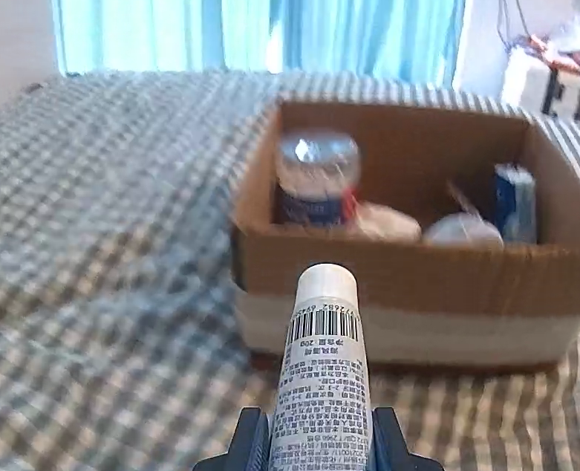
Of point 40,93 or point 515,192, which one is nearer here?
point 515,192

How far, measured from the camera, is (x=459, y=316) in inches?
9.17

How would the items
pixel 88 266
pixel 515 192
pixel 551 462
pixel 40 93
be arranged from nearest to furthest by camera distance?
pixel 551 462, pixel 515 192, pixel 88 266, pixel 40 93

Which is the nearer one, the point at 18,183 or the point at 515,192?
the point at 515,192

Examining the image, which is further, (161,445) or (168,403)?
(168,403)

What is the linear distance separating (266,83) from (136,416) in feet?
1.835

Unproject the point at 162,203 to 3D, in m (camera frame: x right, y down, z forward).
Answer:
(-0.111, -0.030, 0.390)

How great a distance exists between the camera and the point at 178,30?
1289 mm

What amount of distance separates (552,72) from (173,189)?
1767 mm

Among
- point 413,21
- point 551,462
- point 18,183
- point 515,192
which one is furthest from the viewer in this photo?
point 413,21

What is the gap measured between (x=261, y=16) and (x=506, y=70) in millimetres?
1196

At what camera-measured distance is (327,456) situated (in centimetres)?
9.2

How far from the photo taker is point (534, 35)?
1.851 metres

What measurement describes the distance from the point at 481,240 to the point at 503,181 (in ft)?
0.223

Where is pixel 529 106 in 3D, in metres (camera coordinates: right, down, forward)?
(0.982, -0.574, 1.675)

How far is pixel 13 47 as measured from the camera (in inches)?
25.23

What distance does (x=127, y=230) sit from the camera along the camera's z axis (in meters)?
0.361

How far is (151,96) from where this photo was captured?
0.641 m

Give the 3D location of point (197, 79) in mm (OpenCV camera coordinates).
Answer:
(-151, -256, 707)

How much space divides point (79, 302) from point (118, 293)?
0.031 meters

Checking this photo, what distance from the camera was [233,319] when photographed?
29.8 centimetres

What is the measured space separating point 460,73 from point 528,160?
78.99 inches

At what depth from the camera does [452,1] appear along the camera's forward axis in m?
1.994
